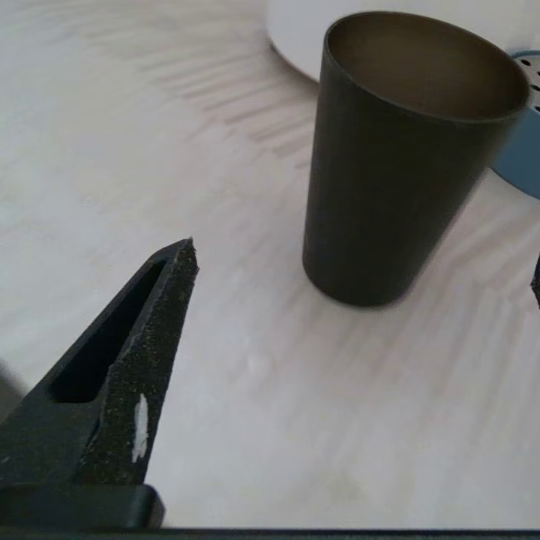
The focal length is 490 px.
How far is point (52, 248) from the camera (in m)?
0.23
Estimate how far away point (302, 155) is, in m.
0.32
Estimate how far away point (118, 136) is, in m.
0.30
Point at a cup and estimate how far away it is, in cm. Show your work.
Location: (382, 190)
Opposite edges: (313, 152), (483, 169)
Size in the image = sqrt((483 - 313)^2 + (169 - 152)^2) = 171 px
Real size ≈ 6.5 cm
Depth = focal length * real size / size in the image = 490 * 6.5 / 171 = 18.6 cm
